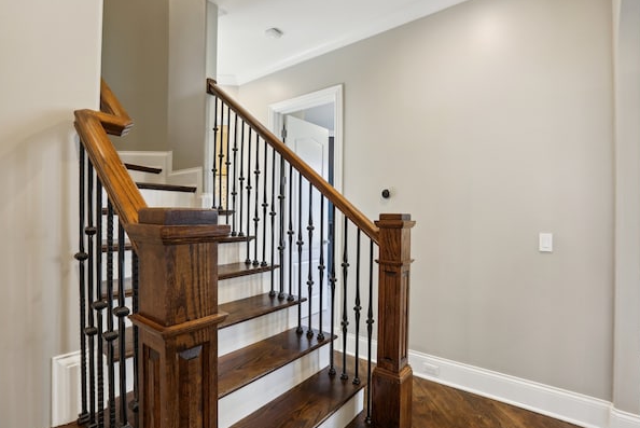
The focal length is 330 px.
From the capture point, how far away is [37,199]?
3.48 ft

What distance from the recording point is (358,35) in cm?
276

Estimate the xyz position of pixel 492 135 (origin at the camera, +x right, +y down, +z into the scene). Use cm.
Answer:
(116, -53, 220)

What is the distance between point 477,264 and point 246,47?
2728mm

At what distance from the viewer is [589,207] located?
1.91m

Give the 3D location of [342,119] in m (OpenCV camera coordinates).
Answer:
(0.19, -0.84, 2.88)

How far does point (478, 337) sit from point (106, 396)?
2.15 m

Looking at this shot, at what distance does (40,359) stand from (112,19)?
2.67 meters

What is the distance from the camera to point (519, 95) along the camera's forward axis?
6.91 feet

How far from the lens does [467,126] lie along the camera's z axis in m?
2.28

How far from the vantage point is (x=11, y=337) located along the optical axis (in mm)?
1012

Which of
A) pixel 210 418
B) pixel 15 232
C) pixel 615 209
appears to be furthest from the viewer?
pixel 615 209

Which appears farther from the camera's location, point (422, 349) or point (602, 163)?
point (422, 349)

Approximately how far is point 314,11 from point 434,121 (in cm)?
125

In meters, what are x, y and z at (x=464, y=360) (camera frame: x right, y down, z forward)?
(1.01, 1.03, 2.28)

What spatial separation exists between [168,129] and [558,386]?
3.22 meters

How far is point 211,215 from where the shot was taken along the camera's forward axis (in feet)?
2.24

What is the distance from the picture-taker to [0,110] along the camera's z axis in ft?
3.29

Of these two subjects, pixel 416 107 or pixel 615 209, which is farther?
pixel 416 107

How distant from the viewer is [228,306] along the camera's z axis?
69.9 inches

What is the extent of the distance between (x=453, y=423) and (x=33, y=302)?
2116 mm

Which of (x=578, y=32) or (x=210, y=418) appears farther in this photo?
(x=578, y=32)

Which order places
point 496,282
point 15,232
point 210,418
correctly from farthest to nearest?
point 496,282 → point 15,232 → point 210,418
